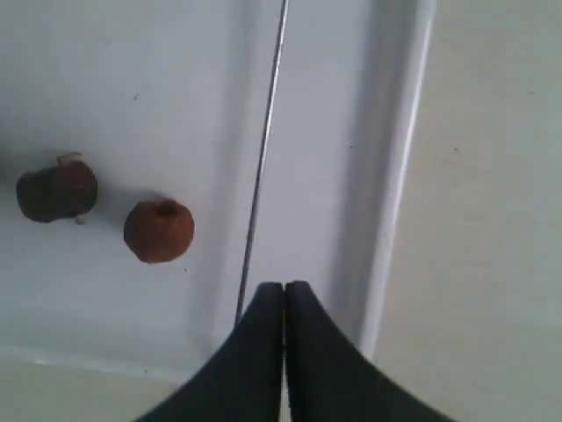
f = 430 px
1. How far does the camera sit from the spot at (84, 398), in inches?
8in.
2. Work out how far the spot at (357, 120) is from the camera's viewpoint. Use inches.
6in.
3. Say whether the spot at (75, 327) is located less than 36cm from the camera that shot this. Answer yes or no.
Yes.
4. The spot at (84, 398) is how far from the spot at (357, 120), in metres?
0.18m.
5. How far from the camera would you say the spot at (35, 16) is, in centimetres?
16cm.
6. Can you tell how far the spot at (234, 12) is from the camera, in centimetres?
15cm.
